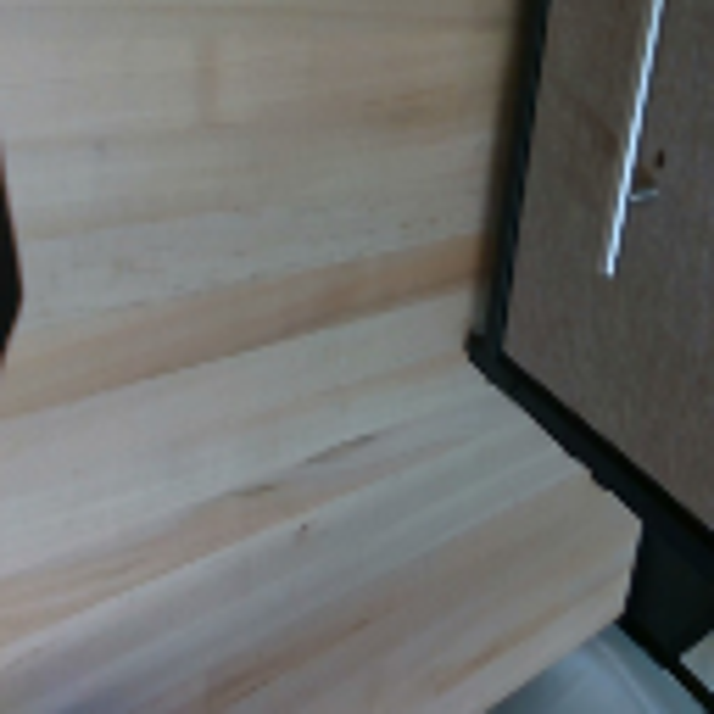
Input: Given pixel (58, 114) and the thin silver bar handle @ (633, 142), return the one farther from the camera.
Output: the thin silver bar handle @ (633, 142)
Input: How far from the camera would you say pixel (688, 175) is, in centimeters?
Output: about 42.7 cm
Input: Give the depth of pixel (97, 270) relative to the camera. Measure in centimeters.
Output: about 38.4 cm
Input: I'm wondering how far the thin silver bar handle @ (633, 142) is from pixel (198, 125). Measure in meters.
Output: about 0.270 m
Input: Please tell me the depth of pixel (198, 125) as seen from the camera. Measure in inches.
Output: about 15.5 in
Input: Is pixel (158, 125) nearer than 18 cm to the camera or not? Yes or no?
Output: no
